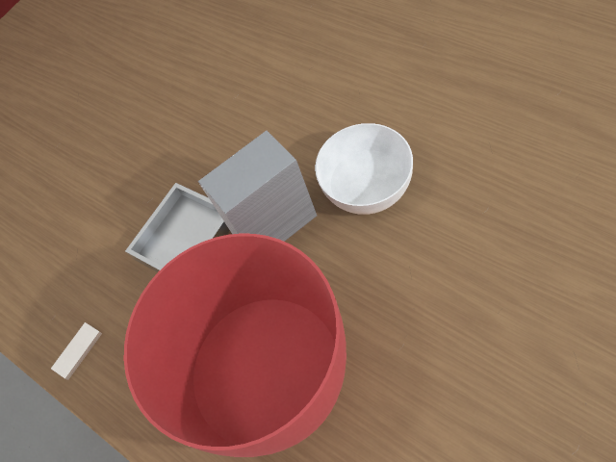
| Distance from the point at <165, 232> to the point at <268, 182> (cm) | 20.6 |
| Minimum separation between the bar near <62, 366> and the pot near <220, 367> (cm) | 12.6 |
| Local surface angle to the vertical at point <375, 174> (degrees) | 90 |
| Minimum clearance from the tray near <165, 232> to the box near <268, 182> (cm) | 0.6 |
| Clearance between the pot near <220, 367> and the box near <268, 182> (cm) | 3.3 |
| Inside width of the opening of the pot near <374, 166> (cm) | 11.4 |
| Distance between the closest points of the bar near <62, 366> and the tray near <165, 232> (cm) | 9.7 |
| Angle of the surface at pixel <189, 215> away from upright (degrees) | 90 |
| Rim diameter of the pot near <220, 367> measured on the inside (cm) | 20.0 |
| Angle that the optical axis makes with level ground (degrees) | 60 |
